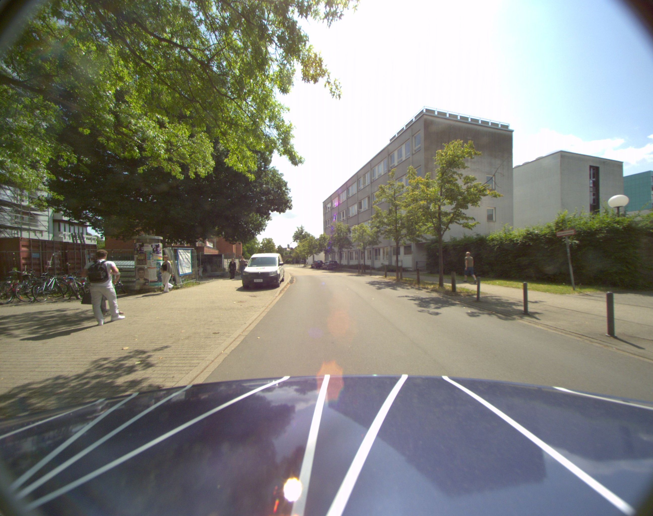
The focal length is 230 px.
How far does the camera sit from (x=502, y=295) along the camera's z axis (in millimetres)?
9076

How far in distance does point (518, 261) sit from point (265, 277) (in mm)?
13890

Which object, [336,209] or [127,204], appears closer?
[127,204]

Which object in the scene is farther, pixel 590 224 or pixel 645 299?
pixel 590 224

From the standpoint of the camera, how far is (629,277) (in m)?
9.47

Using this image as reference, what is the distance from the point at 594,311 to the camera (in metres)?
6.39

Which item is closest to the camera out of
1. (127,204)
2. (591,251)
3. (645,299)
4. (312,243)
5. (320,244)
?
(645,299)

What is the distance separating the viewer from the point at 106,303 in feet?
17.6

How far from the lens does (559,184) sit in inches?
1183

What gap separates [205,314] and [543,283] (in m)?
15.7

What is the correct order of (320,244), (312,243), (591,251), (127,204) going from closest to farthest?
1. (591,251)
2. (127,204)
3. (320,244)
4. (312,243)

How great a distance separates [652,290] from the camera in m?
9.48

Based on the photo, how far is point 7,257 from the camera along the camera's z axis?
10015mm

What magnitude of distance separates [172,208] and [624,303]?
25647 mm

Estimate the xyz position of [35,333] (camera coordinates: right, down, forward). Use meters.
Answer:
(-6.64, 1.66, 5.21)

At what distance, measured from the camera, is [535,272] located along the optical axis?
40.6 ft

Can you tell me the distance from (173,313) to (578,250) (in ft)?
55.0

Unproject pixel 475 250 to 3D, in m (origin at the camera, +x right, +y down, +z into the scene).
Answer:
(9.99, -0.68, 15.49)

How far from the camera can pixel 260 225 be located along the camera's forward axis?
1141 inches

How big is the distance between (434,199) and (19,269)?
1841 centimetres

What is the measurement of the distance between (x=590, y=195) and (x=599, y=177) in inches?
124

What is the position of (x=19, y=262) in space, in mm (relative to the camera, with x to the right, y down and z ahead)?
(-13619, 74, 10135)

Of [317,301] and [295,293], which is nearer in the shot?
[317,301]
